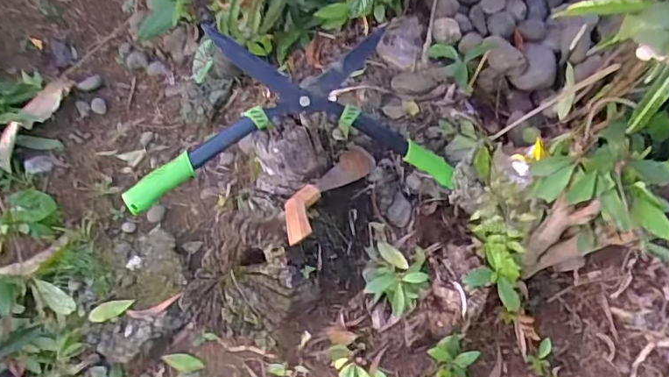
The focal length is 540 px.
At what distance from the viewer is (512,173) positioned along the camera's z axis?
971 millimetres

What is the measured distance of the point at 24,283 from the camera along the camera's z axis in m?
1.100

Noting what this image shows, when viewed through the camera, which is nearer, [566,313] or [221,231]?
[221,231]

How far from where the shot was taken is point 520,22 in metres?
1.368

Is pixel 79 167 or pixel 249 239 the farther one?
pixel 79 167

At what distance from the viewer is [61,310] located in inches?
43.17

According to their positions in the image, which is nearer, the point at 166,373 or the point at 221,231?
the point at 221,231

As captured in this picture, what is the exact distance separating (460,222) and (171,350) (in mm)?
647

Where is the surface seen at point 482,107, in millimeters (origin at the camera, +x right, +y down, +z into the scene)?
(346, -190, 1264)

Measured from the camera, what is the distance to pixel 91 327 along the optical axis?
106.6 centimetres

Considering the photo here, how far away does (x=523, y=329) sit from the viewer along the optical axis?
103.4 centimetres

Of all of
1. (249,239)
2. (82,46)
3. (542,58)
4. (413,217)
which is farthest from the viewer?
(82,46)

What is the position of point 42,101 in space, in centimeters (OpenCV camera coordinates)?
(-75.6, -22.6, 137.2)

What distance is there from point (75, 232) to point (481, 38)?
1.048m

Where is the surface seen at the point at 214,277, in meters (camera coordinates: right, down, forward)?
(-0.201, 0.149, 0.901)

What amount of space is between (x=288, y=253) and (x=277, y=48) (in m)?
0.635

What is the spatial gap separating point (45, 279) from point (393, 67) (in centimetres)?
89.5

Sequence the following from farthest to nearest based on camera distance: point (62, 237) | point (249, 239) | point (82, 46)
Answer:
point (82, 46)
point (62, 237)
point (249, 239)

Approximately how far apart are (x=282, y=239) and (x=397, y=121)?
1.358 feet

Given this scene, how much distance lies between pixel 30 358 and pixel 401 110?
90.6 cm

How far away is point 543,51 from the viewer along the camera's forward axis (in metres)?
1.341

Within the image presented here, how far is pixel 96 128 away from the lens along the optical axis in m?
1.394

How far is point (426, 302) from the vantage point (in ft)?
3.315
